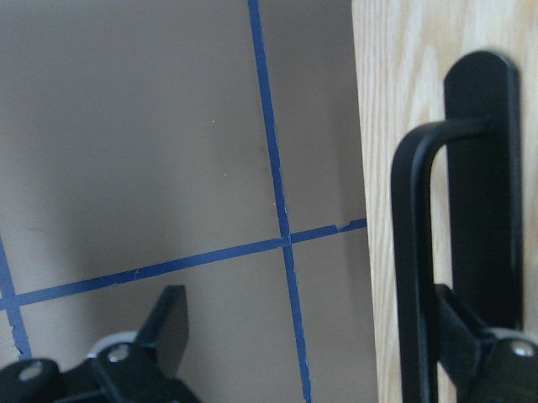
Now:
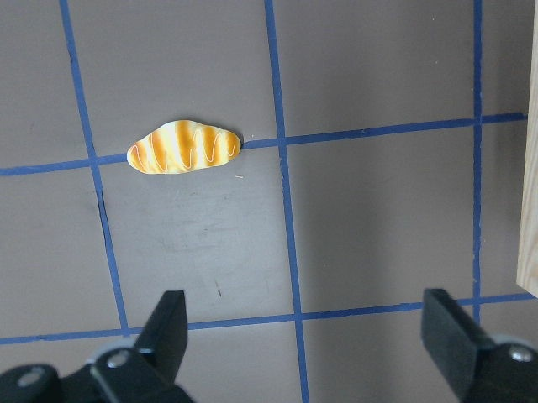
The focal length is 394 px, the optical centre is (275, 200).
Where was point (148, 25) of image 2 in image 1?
out of view
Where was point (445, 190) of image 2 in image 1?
[258, 329]
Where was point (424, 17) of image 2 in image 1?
[200, 119]
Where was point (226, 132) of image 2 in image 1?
out of view
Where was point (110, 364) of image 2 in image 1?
on the gripper
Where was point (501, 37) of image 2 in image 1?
[299, 140]
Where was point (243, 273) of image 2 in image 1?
out of view
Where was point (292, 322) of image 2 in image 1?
out of view
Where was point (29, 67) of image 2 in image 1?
out of view
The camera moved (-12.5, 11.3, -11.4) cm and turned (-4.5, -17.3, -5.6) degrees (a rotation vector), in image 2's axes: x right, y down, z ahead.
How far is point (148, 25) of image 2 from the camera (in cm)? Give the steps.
Same point in image 1: out of view, so can't triangulate
Estimated depth ~ 46.3 cm
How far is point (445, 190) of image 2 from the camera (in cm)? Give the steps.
Same point in image 1: (258, 329)
Lens distortion: small
Without the rotation = (258, 329) rotated by (4.5, 17.3, 5.6) degrees = (367, 302)
Parallax in y = 302 - 190 = 112 px
Pixels from centre = 302 - 200 = 102 px
Depth = (focal length * move down - pixels from centre * move ahead) / parallax = (394 * 11.3 - 102 * (-11.4)) / 112 = (4452.2 - (-1162.8)) / 112 = 5615 / 112 = 50.1 cm
